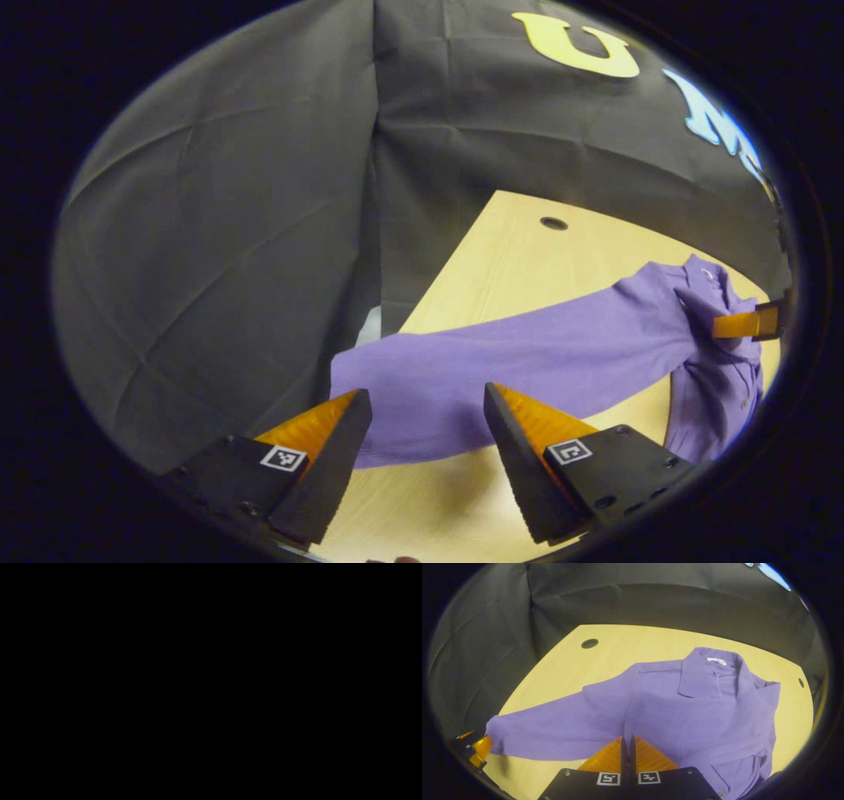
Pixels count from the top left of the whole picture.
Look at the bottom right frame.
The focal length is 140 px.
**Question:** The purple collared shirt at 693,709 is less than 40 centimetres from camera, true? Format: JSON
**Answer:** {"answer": true}

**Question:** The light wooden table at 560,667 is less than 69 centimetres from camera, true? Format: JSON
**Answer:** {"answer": true}

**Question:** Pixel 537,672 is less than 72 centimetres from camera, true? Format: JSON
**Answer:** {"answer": true}

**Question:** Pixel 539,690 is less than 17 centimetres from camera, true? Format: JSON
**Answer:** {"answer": false}

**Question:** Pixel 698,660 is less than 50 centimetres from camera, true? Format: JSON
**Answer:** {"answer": true}

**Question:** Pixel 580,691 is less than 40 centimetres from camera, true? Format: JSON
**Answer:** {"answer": true}

